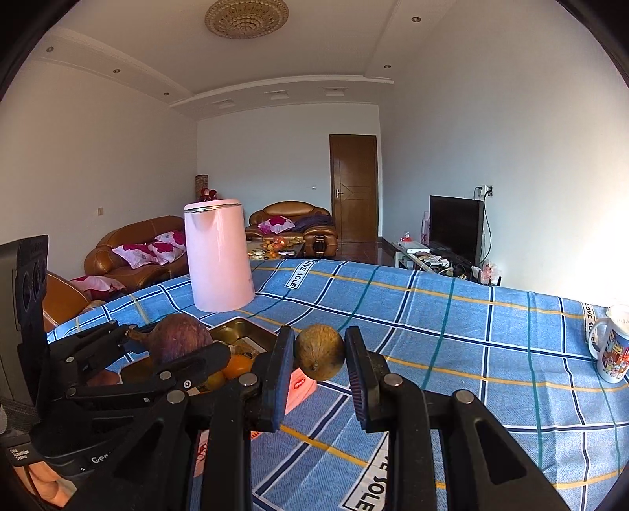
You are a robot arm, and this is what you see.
If a short strip of tape had to go all the way around its width, which is it more likely to reach around, the smaller greenish-brown fruit @ (319, 348) or the pink kettle?
a) the pink kettle
b) the smaller greenish-brown fruit
b
If the lens is focused on the pink kettle, should I tell the photographer to turn the focus nearer or farther to sharpen the smaller greenish-brown fruit @ (319, 348)?
a) nearer
b) farther
a
With the pink kettle in the right hand and the smaller greenish-brown fruit @ (319, 348) in the left, each pinched across its width, which hand has the larger gap between its fingers, left arm or right arm?
a) right arm
b) left arm
a
With a horizontal ruler's zero at the left edge of the photo, which has the smaller reading, the smaller greenish-brown fruit @ (319, 348) or the pink kettle?
a) the pink kettle
b) the smaller greenish-brown fruit
a
If you widened the canvas to add room next to the smaller greenish-brown fruit @ (319, 348) on the side away from the pink kettle, which edge would you extend, left or right?
a) left
b) right
b
If the photo were read like a map with north at the top, which of the pink kettle or the smaller greenish-brown fruit @ (319, 348) would be further south?
a) the pink kettle
b) the smaller greenish-brown fruit
b
